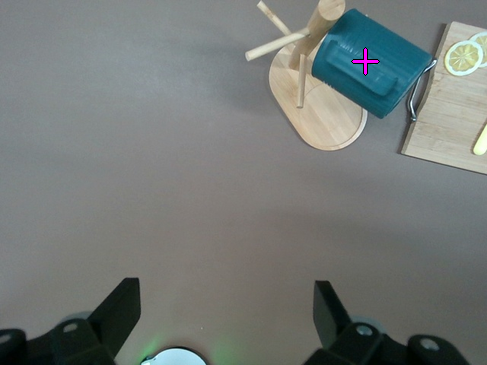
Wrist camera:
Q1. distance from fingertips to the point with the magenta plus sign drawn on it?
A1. 0.252 m

